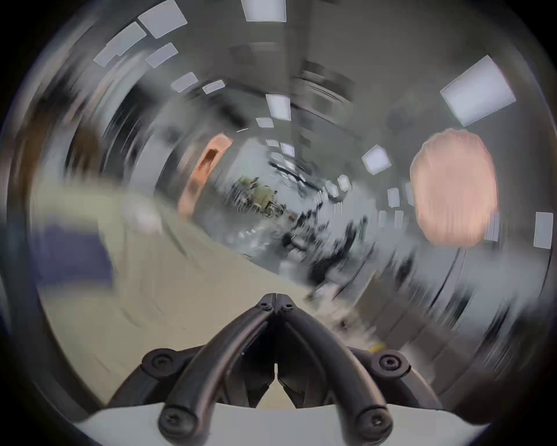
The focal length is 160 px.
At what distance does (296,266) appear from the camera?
10.712 ft

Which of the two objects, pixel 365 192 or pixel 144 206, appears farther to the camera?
pixel 365 192

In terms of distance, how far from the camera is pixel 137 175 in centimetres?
191.8

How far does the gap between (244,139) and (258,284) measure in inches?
295.62

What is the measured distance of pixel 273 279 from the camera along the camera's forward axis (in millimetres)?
1066

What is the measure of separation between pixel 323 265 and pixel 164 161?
333.8cm

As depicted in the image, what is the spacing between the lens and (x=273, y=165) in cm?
732.8

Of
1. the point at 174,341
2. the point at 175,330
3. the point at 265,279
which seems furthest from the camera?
the point at 265,279

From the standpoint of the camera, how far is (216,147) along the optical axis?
22.642 ft

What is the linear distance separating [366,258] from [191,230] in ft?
11.227

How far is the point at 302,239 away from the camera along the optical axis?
4.328 metres

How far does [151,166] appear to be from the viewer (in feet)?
6.886

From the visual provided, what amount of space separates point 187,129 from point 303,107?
5.885 meters

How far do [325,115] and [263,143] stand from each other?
441.4 cm

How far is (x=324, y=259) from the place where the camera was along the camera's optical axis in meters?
2.850

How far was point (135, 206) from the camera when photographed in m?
0.908

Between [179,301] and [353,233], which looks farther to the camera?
[353,233]

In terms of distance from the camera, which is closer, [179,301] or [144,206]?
[179,301]

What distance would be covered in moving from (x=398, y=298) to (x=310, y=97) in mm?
3735

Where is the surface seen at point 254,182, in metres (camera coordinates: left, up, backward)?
(1.111, 1.885, -7.422)

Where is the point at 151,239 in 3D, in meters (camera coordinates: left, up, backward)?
(0.685, -0.089, -0.719)

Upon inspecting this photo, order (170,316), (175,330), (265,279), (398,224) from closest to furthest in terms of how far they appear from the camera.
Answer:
(175,330), (170,316), (265,279), (398,224)

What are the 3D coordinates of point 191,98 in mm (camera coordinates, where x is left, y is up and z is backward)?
(4058, 5847, -5548)
